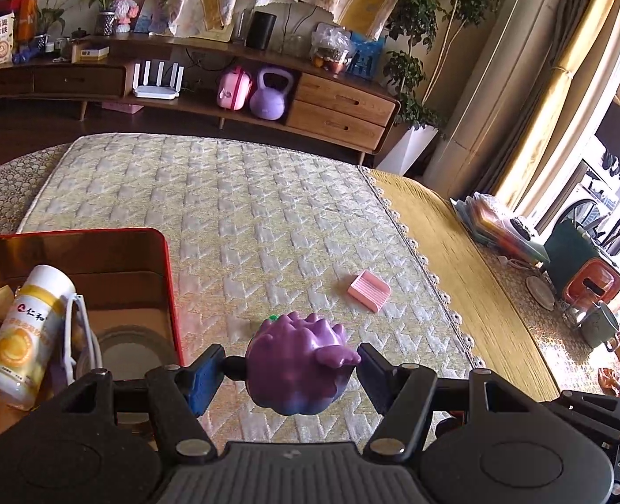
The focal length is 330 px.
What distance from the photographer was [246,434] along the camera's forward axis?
8.32 inches

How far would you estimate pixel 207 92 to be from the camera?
158.7 centimetres

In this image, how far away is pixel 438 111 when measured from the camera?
167.7 centimetres

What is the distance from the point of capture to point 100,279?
9.88 inches

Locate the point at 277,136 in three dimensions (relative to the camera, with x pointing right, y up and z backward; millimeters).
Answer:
(-162, 602, -1647)

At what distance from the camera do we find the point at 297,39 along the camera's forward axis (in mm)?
1552

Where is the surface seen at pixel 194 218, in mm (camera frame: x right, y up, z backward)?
(-133, 40, -367)

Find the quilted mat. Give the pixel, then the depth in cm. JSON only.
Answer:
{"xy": [227, 216], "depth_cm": 38.9}

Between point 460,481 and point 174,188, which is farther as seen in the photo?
point 174,188

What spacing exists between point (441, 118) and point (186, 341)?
1.864 m

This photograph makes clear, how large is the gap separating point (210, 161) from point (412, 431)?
1.556 ft

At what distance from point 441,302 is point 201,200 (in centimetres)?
33.2

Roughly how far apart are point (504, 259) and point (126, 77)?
5.509 feet

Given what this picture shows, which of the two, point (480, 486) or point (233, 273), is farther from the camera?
point (233, 273)

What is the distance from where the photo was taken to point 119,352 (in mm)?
190

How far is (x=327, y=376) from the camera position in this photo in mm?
123

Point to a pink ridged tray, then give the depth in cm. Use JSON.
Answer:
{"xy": [368, 290], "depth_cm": 37.1}

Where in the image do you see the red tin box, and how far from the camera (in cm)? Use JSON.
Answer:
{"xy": [163, 260], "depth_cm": 24.2}

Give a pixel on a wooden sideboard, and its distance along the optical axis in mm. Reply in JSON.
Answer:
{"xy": [250, 91], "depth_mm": 1488}

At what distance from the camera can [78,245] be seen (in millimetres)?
223

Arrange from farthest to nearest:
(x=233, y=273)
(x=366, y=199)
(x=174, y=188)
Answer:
(x=366, y=199), (x=174, y=188), (x=233, y=273)

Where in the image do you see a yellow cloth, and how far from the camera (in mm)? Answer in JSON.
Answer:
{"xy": [470, 286], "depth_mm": 463}
